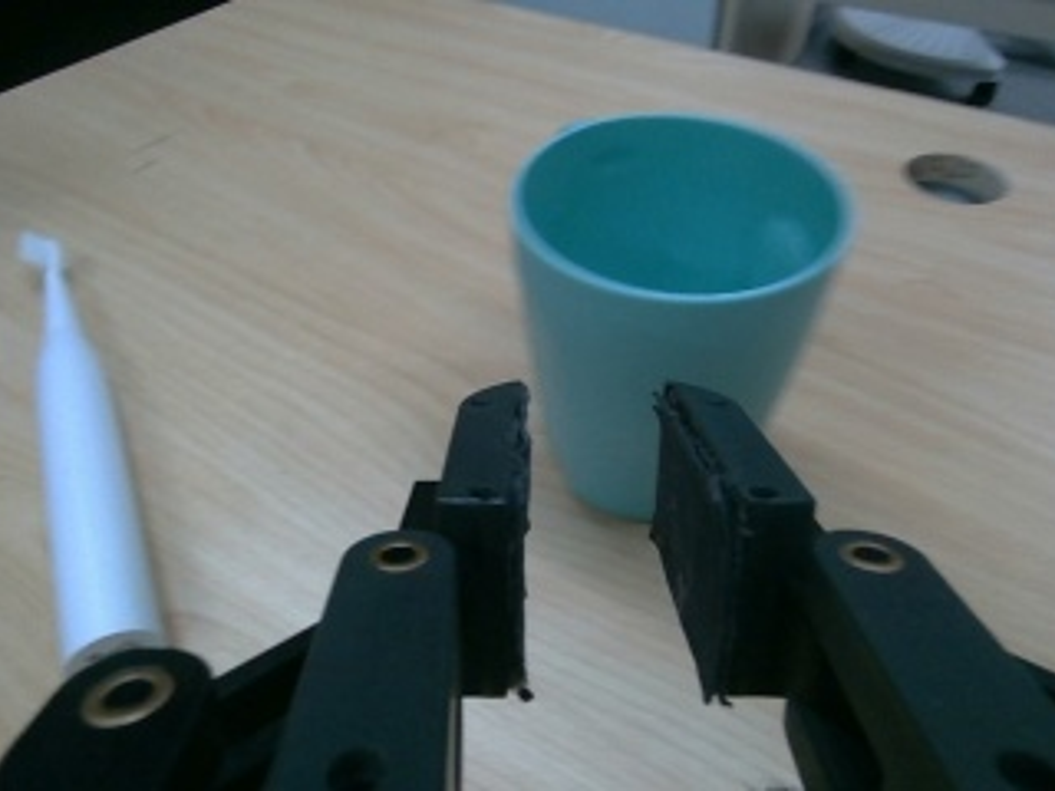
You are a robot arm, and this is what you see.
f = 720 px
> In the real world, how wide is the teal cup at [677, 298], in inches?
~3 in.
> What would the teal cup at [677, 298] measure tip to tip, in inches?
~5 in.
